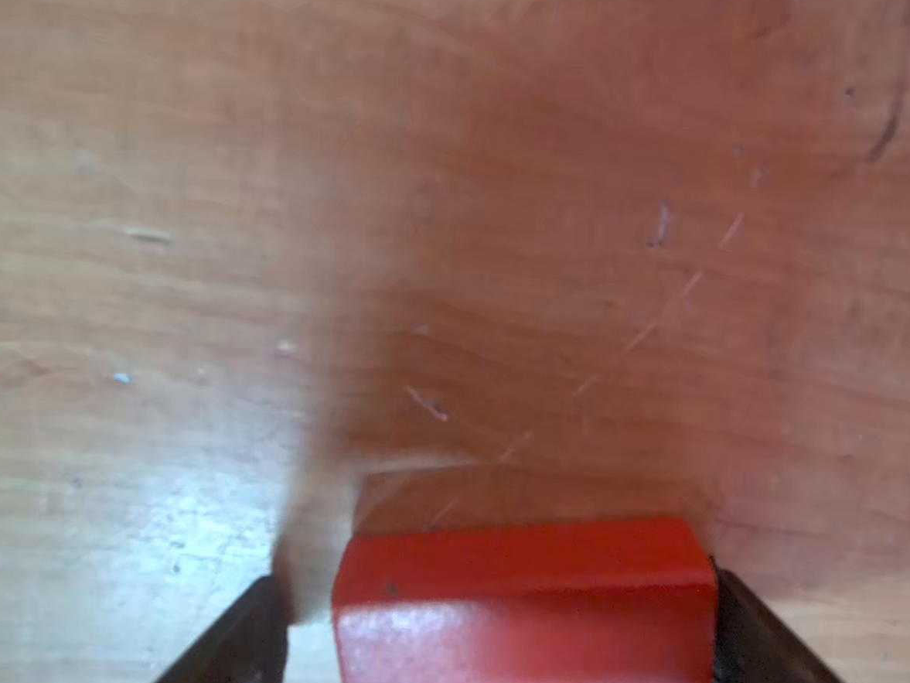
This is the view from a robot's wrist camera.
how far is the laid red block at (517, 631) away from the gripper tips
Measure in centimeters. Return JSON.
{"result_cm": 1.0}
